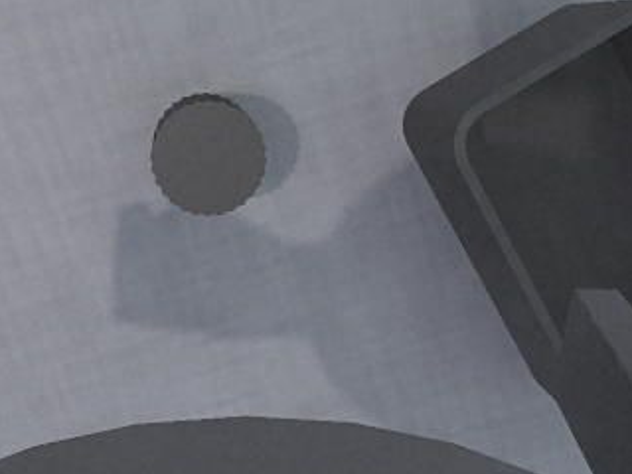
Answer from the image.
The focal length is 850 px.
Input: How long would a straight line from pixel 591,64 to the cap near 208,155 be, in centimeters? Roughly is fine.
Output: Estimated: 10 cm.
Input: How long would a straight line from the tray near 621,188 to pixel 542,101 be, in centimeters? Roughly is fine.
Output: Estimated: 3 cm.
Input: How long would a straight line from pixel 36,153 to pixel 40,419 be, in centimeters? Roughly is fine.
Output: Estimated: 7 cm.
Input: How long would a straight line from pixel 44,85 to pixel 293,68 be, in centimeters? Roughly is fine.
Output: Estimated: 6 cm.
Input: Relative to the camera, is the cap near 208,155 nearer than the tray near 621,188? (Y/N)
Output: Y.
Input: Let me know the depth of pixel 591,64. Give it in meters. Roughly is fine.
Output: Estimated at 0.22 m.
